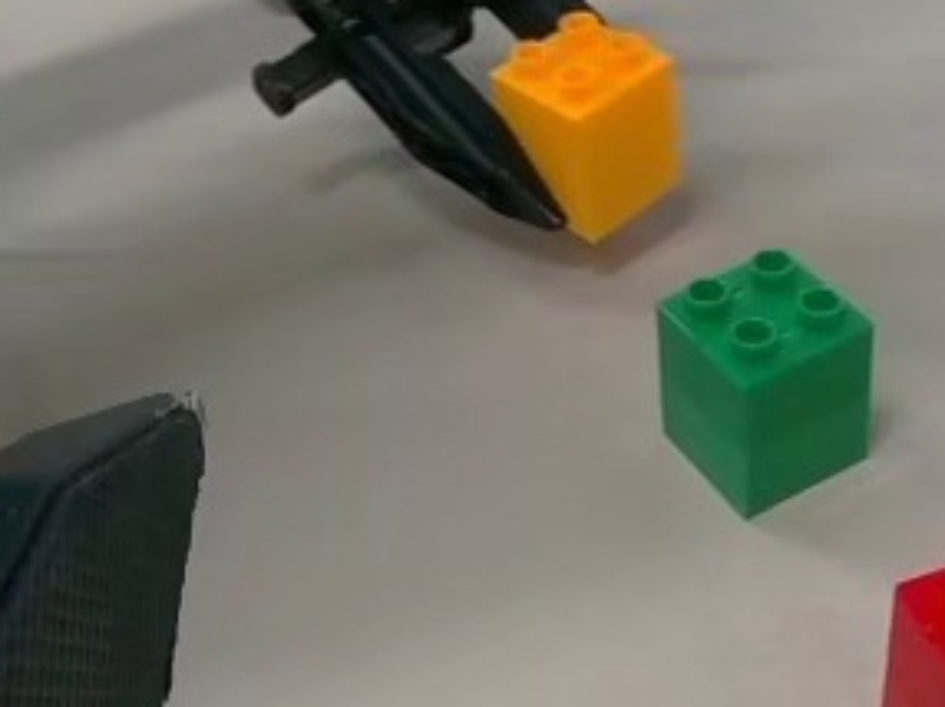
In image pixels, stepping by dx = x of the yellow-orange cube at x=589, y=100 minus x of the green cube at x=768, y=351 moves you which way, left or right?
Answer: left
Splitting the photo down the middle, which half would be safe to throw away if the green cube at x=768, y=351 is needed, right or left?
Answer: left
